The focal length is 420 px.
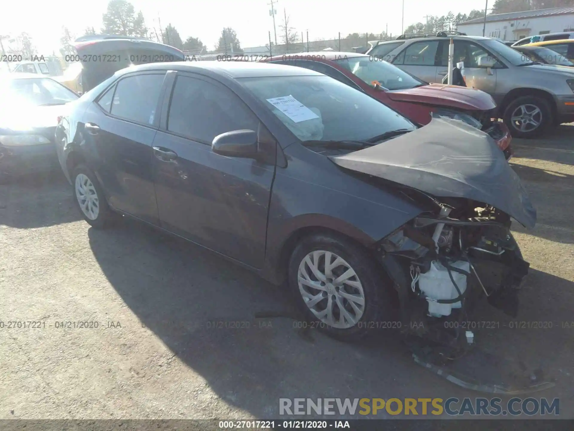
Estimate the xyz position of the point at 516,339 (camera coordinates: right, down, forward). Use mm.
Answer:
(1498, 808, 2771)

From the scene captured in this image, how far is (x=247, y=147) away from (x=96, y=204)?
246cm

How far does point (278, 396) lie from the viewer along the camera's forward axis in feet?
7.91

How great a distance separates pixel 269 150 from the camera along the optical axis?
9.17 feet

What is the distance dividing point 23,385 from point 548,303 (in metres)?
3.55

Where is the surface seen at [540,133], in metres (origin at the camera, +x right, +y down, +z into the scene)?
(4.70, -1.53, 7.88)

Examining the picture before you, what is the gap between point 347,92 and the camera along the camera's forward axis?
3.71 m

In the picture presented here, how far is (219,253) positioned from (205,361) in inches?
34.0

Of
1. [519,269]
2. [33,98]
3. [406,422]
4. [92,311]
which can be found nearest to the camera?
[406,422]

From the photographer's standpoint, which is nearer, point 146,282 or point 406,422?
point 406,422

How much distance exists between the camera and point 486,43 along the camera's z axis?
8258 millimetres

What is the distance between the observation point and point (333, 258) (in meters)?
2.62

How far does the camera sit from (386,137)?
10.5 feet

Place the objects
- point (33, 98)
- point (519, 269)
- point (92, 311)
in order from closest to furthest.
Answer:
1. point (519, 269)
2. point (92, 311)
3. point (33, 98)

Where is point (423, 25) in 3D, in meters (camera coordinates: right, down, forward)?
(17.31, -23.98, 53.69)

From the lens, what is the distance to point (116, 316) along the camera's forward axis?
317cm

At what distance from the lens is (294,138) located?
2.82 m

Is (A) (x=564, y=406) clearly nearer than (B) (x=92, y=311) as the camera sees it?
Yes

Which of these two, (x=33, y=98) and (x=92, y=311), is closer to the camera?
(x=92, y=311)

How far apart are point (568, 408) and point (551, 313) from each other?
86 centimetres

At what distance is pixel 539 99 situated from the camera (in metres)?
7.67

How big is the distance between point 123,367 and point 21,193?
4.54 m

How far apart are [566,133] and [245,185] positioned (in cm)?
828
